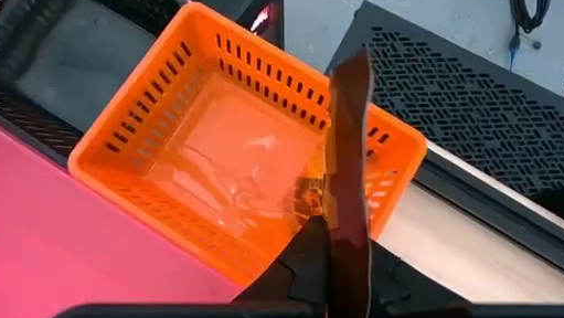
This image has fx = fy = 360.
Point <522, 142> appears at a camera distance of 0.512 metres.
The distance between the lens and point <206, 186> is 0.234 metres.
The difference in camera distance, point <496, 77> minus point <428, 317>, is 0.486 metres.
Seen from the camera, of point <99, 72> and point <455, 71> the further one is point <455, 71>.
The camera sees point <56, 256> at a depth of 0.229 metres.
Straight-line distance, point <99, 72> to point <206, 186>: 0.109 metres.
